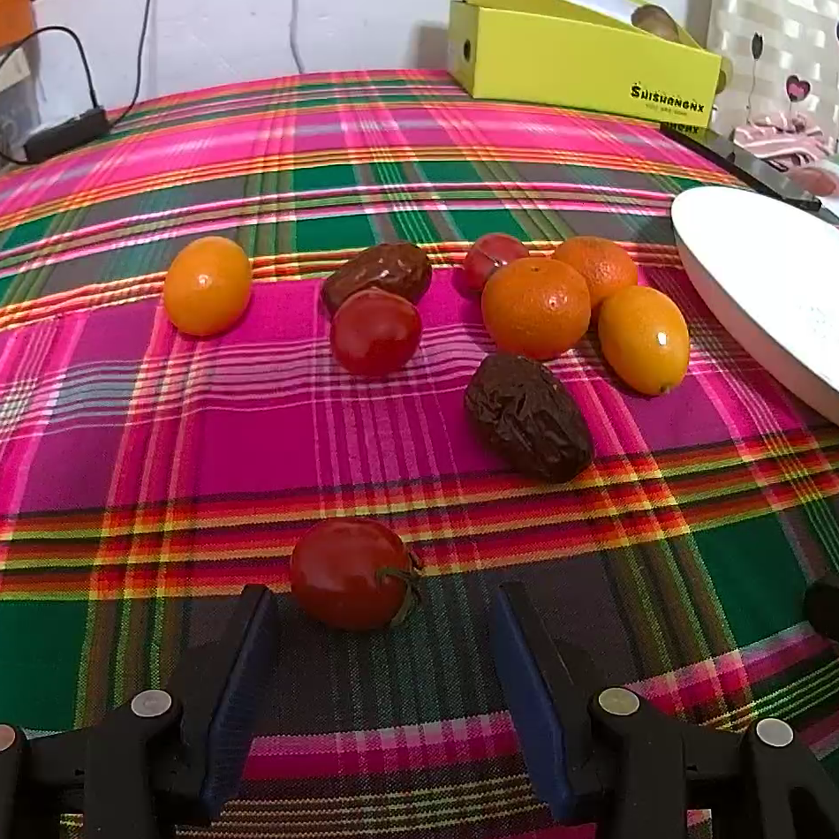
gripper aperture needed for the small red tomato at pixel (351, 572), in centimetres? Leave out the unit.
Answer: 2.7
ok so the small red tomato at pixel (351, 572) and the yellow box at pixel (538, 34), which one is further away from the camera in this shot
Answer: yellow box
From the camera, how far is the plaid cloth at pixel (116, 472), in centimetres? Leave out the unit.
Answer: 15.3
